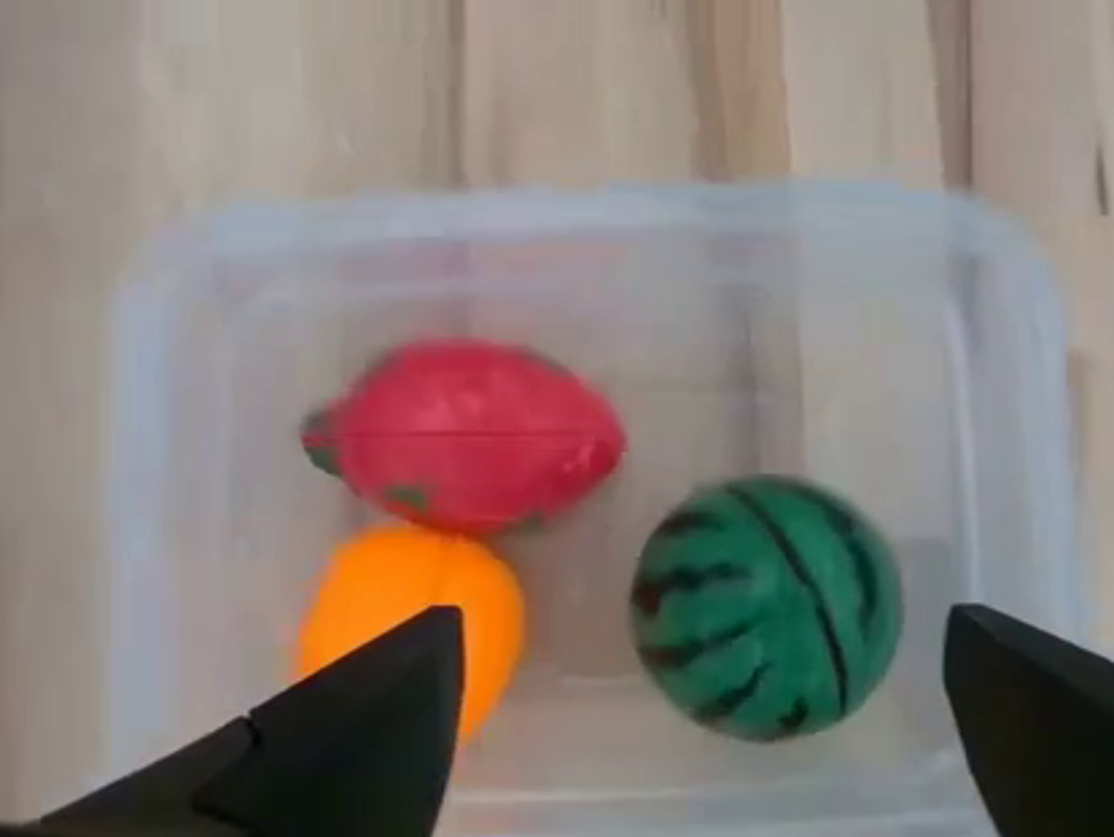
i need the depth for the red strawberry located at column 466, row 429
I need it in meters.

about 0.191 meters

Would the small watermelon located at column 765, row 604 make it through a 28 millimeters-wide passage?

no

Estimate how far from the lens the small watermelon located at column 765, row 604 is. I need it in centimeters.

about 17.8 centimeters

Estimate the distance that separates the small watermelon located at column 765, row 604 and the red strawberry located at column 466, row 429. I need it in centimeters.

about 7.4 centimeters

